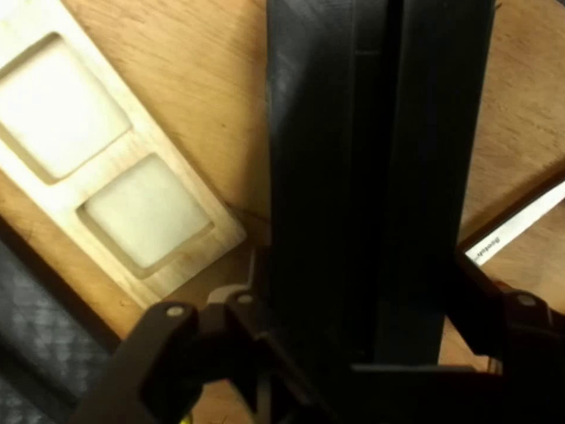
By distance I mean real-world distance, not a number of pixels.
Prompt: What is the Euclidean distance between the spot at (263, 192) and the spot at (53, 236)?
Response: 8.8 cm

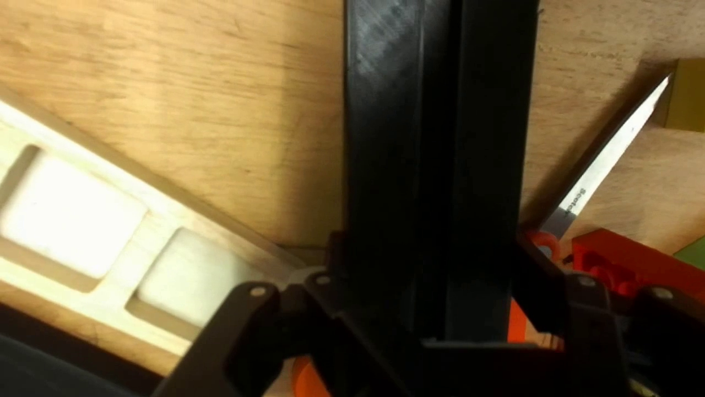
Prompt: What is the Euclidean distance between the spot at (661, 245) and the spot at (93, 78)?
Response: 26.5 cm

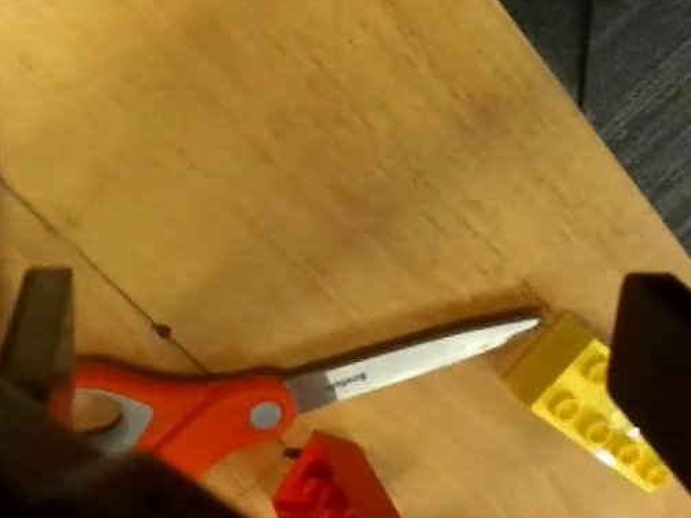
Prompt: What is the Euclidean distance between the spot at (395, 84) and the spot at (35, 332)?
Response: 19.5 cm

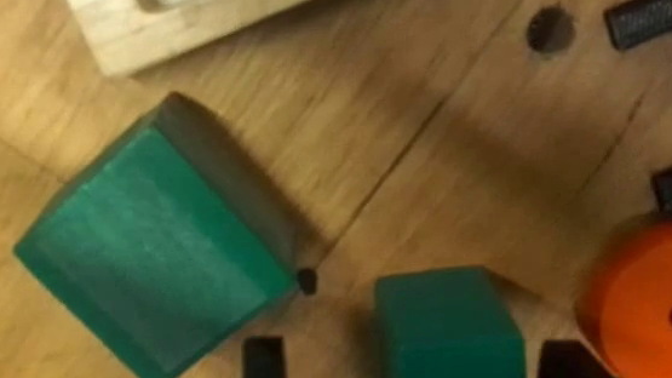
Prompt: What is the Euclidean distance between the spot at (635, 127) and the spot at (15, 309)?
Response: 13.6 cm

